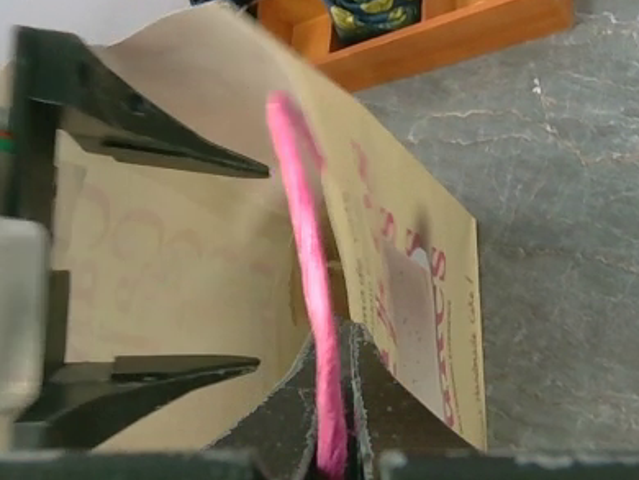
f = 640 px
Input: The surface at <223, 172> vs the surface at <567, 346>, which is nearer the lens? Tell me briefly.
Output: The surface at <223, 172> sits closer.
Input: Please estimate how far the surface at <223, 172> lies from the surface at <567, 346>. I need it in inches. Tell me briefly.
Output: 9.1 inches or so.
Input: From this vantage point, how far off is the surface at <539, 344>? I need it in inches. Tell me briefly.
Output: Somewhere near 14.9 inches.
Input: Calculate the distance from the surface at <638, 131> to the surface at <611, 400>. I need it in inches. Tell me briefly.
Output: I'd say 6.3 inches.
